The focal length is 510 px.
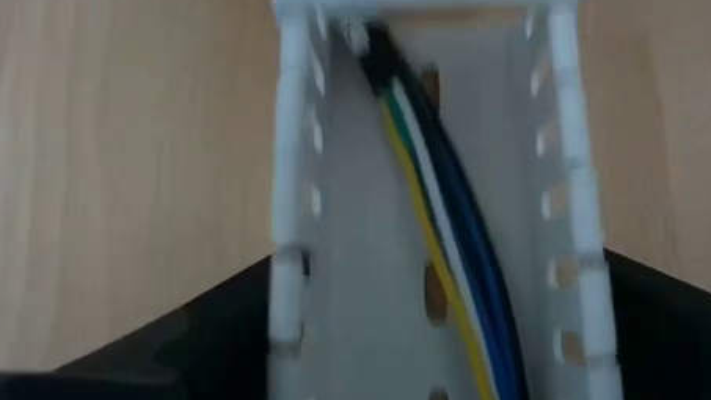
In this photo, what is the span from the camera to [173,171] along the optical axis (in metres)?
0.131

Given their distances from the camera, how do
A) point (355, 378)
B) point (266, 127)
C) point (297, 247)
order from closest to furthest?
point (297, 247), point (355, 378), point (266, 127)

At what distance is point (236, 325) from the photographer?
0.239ft

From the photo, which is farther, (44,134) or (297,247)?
(44,134)

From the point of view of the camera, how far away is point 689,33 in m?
0.128

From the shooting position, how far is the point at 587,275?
0.271 feet

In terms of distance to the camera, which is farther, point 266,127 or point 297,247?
point 266,127

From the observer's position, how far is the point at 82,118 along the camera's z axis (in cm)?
13.6

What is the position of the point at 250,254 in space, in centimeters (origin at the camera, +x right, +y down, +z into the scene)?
(-2.5, 1.3, 12.5)

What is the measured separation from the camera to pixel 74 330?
0.125 meters

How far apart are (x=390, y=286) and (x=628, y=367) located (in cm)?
5.0

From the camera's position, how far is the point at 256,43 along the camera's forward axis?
13.7 cm

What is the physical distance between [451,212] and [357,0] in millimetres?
47

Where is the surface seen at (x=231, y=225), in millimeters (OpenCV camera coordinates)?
(-30, 6, 127)

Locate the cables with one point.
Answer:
(441, 236)

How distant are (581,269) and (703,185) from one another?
63 millimetres

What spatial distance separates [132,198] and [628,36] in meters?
0.136

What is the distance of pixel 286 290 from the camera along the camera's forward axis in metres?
0.085
